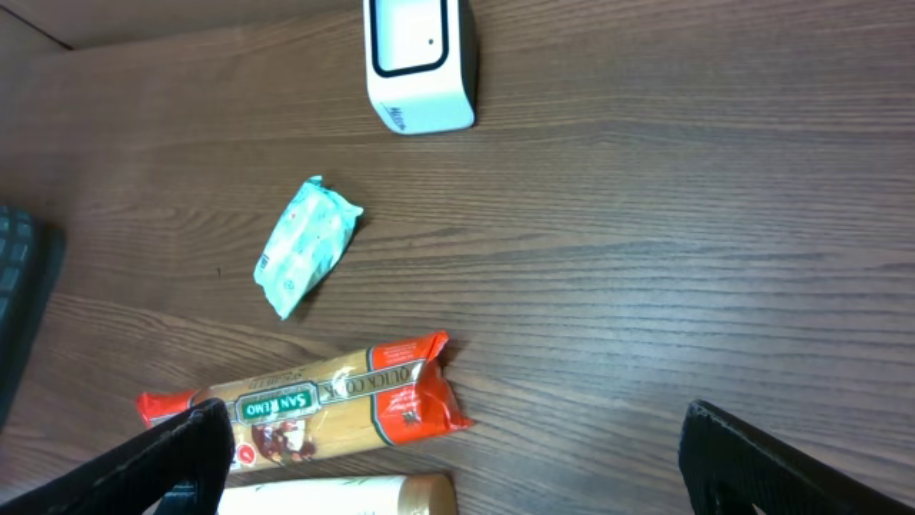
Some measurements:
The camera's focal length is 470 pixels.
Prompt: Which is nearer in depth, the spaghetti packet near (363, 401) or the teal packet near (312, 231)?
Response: The spaghetti packet, I think.

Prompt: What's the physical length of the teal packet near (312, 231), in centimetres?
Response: It comes to about 12.1 cm.

